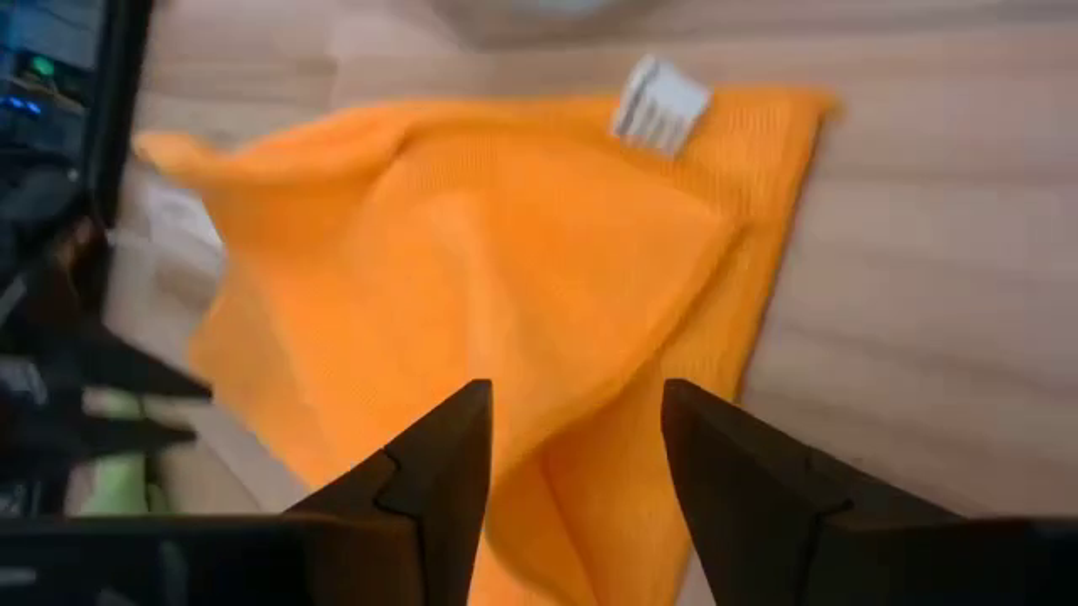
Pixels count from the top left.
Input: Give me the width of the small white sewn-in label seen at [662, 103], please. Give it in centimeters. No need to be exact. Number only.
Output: 2
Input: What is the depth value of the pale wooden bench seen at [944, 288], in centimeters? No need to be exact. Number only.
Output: 12
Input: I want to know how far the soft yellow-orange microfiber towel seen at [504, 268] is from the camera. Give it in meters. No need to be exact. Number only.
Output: 0.17
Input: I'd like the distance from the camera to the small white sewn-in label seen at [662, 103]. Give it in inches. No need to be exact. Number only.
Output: 6
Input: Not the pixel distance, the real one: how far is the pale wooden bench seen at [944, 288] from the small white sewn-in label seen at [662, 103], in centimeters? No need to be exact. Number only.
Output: 8
